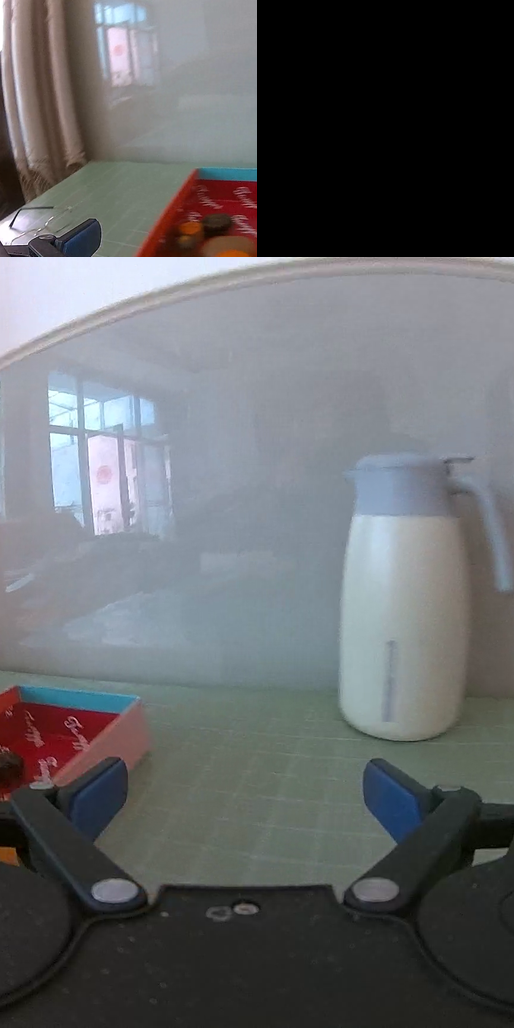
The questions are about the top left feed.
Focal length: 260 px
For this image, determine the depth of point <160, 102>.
0.637 m, roughly.
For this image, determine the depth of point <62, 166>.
0.753 m, roughly.
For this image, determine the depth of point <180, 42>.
0.579 m, roughly.
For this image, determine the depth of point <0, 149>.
0.774 m, roughly.
